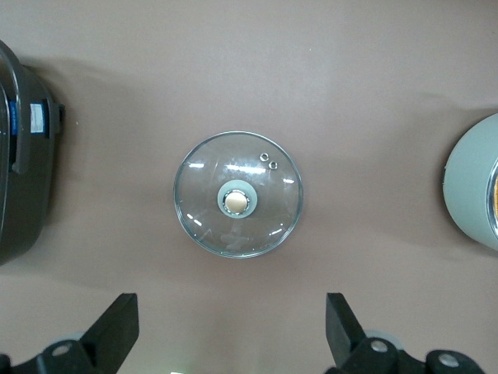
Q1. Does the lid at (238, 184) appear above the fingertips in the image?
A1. yes

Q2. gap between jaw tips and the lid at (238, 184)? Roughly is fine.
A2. 16 in

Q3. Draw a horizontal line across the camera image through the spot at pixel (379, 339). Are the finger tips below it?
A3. no

